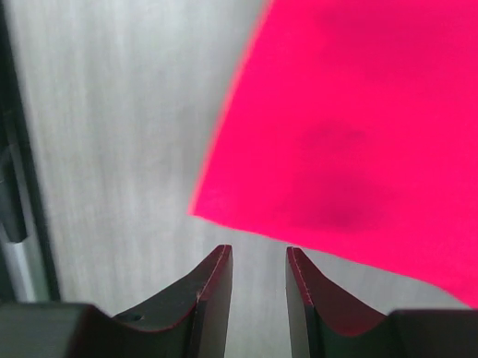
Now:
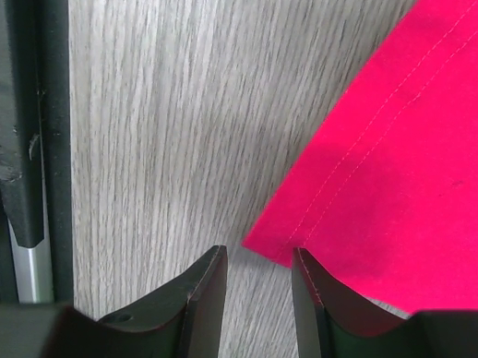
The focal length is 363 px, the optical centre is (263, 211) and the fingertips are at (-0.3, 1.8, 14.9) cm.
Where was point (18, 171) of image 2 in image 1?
out of view
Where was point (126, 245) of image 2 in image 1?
[97, 229]
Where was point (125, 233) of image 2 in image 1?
[94, 218]
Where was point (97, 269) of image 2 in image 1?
[77, 255]
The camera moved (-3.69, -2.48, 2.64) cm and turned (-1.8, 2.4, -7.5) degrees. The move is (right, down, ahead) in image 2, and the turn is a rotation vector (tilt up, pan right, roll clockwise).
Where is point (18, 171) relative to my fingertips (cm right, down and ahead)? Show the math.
In image 1: out of view, so can't triangulate
Depth by eye ≈ 15.2 cm
Right of the camera = (x - centre x) * depth / focal length = (18 - 263) * 15.2 / 363 = -10.3 cm
Down from the camera = (y - centre y) * depth / focal length = (171 - 211) * 15.2 / 363 = -1.7 cm
Offset = (right, down, depth) - fingertips = (-10.3, -1.7, 15.2) - (-0.3, 1.8, 14.9) = (-10.0, -3.5, 0.3) cm
Would the fingertips close on that exact spot? no
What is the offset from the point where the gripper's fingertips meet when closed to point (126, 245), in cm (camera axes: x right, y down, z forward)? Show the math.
In image 1: (97, 229)
Lens distortion: small
Corrected for the turn = (97, 229) rotated by (1.8, -2.4, 7.5) degrees = (78, 195)
Disparity in y = 195 - 245 = -50 px
Pixels from centre = 195 - 211 = -16 px
Depth = (focal length * move down - pixels from centre * move ahead) / disparity = (363 * (-2.48) - (-16) * 2.64) / (-50) = (-900.24 - (-42.24)) / (-50) = -858 / (-50) = 17.2 cm
Right of the camera = (x - centre x) * depth / focal length = (126 - 263) * 17.2 / 363 = -6.5 cm
Down from the camera = (y - centre y) * depth / focal length = (245 - 211) * 17.2 / 363 = 1.6 cm
Offset = (right, down, depth) - fingertips = (-6.5, 1.6, 17.2) - (-0.3, 1.8, 14.9) = (-6.2, -0.2, 2.3) cm
Would the fingertips close on that exact spot? no
